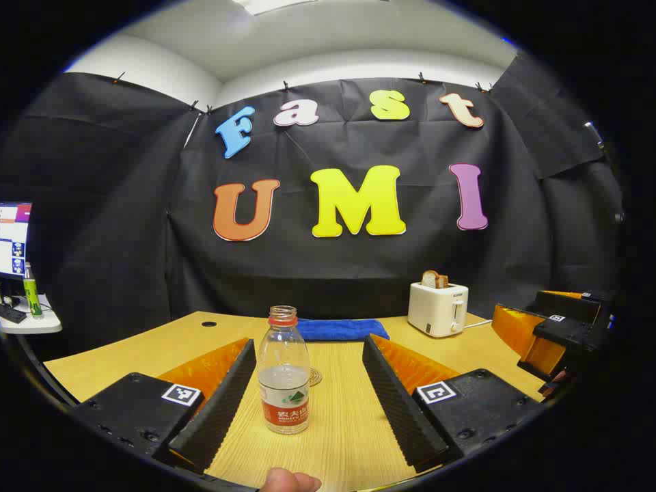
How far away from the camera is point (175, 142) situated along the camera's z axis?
0.809 meters

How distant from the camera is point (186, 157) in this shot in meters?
0.856

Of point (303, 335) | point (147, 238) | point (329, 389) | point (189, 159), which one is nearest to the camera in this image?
point (329, 389)

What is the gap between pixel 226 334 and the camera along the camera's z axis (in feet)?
1.750

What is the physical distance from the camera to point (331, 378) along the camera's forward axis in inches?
13.35

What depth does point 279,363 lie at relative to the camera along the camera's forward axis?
169 mm

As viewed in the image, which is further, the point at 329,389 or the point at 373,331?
the point at 373,331

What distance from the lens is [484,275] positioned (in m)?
0.678

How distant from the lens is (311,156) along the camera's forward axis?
2.623ft

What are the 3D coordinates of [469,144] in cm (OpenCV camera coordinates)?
(64.6, -51.8, 72.8)

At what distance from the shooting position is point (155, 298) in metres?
0.678

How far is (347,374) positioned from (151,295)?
32.76 inches

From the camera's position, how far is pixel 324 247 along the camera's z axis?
29.07 inches

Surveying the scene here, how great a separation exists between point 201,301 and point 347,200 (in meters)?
0.744

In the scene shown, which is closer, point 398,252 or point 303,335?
point 303,335

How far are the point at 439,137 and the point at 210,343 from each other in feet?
3.970

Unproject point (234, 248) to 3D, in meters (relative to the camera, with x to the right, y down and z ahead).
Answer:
(-0.354, 0.009, 0.770)

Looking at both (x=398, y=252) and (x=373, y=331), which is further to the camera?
(x=398, y=252)

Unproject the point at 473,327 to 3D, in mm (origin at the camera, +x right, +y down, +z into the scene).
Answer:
(460, 283, 528)

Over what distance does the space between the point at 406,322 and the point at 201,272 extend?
0.808 m

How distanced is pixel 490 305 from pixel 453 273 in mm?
236

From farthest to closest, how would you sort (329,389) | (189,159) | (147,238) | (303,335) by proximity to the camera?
1. (189,159)
2. (147,238)
3. (303,335)
4. (329,389)

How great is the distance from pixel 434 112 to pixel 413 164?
420 mm
